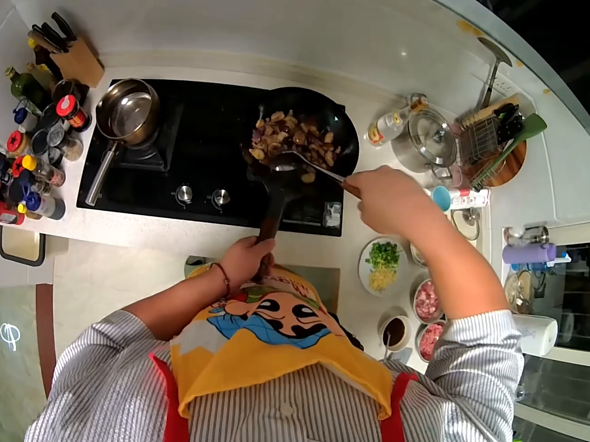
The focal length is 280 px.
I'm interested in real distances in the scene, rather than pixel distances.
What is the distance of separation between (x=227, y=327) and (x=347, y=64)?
88.0 centimetres

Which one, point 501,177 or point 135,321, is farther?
point 501,177

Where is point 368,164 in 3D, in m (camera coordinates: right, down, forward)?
(0.246, -0.189, 0.904)

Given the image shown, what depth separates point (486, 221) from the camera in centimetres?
94.9

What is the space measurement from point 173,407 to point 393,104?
3.450ft

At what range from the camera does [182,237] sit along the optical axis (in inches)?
27.73

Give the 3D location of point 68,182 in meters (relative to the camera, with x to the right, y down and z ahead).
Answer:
(-0.677, -0.119, 0.637)

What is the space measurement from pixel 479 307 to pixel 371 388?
0.19 meters

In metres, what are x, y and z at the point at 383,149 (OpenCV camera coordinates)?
(0.303, -0.243, 0.902)

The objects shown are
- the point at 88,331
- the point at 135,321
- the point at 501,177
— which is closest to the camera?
the point at 88,331

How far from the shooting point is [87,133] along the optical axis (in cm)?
65.4

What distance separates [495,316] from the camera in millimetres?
283

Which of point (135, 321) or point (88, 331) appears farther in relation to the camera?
point (135, 321)

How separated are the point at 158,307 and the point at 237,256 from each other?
6.09 inches

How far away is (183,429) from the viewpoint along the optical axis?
16.5 centimetres

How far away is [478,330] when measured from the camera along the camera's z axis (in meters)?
0.29

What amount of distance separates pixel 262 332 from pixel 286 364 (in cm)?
9.5

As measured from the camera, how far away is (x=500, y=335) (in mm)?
270

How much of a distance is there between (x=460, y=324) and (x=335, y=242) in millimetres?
528

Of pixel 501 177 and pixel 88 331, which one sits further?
pixel 501 177

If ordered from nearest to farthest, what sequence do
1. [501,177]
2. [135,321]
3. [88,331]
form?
[88,331] < [135,321] < [501,177]

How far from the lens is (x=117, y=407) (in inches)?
6.69

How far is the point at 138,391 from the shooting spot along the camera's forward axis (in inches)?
7.50
